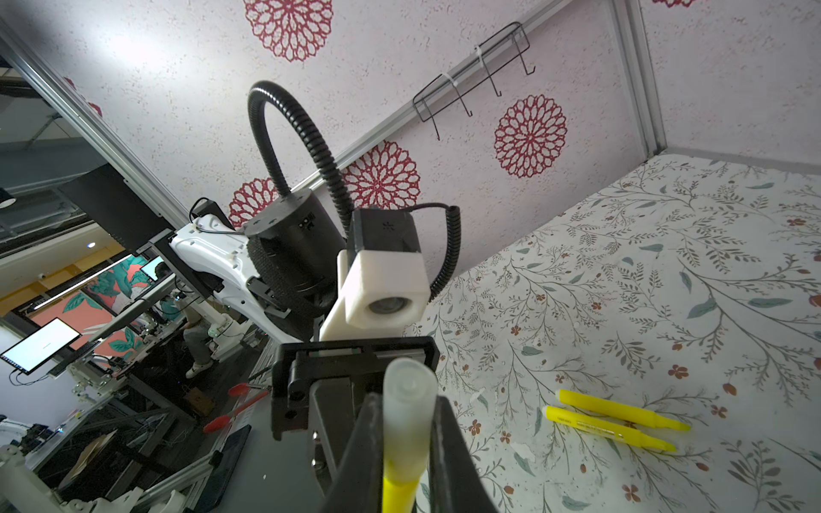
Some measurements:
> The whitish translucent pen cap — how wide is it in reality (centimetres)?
1.4
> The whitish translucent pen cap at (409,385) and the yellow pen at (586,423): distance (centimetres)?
34.9
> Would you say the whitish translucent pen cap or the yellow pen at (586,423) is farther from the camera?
yellow pen
